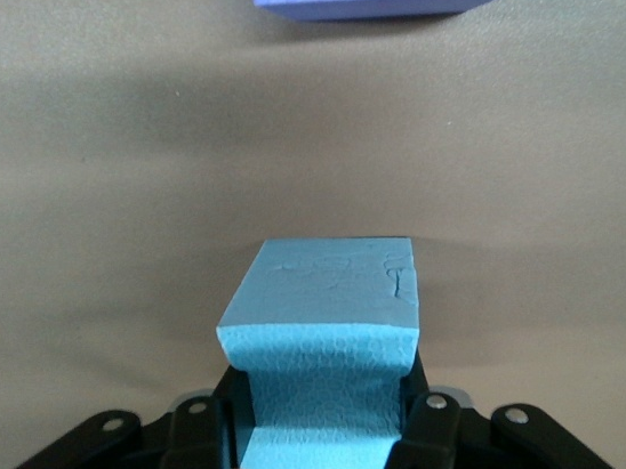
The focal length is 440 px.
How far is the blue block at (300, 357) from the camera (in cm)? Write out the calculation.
Actual size: about 5.5 cm
Edge pixels: (229, 359), (414, 356)
Size in the image = sqrt((414 - 229)^2 + (359 - 356)^2) = 185 px
Depth = focal length * actual size / size in the image = 440 * 5.5 / 185 = 13.1 cm
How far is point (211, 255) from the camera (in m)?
0.184
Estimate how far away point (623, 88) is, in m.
0.155
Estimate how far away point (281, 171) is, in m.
0.170
